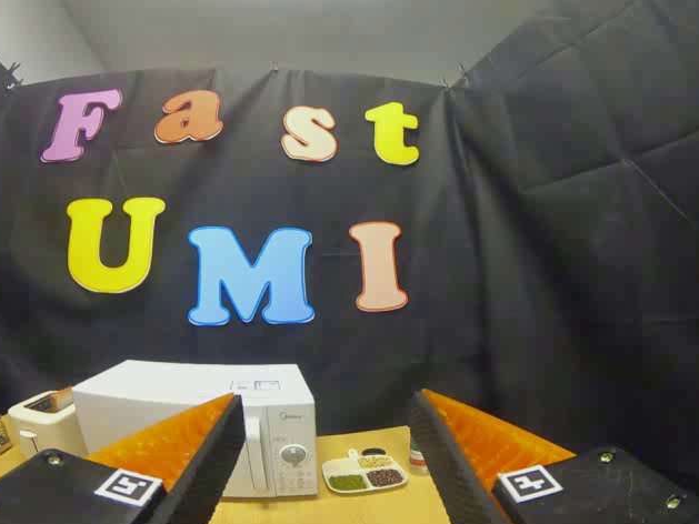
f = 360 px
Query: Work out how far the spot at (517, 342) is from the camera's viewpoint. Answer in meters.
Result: The depth is 0.792 meters.
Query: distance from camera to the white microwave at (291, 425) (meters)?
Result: Around 0.491 meters.
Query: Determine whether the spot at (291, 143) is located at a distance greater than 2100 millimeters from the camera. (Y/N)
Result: N
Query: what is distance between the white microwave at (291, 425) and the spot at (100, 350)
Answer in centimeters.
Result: Roughly 67.4 centimeters.
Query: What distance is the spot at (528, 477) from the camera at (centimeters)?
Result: It's about 7.3 centimeters away.
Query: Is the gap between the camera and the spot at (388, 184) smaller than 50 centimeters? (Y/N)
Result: N
